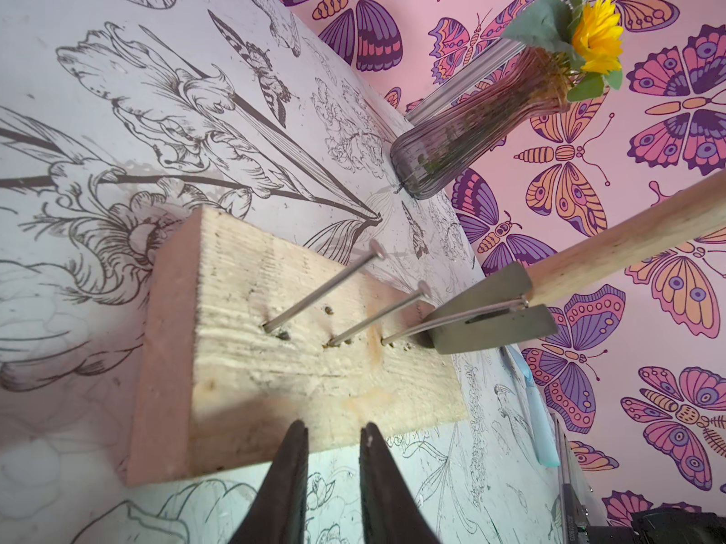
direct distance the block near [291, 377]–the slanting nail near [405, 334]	9.4 centimeters
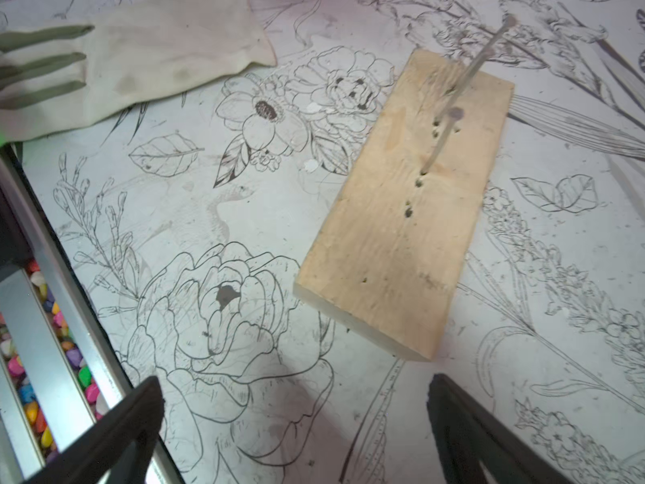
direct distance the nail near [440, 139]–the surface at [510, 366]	14.2 centimeters
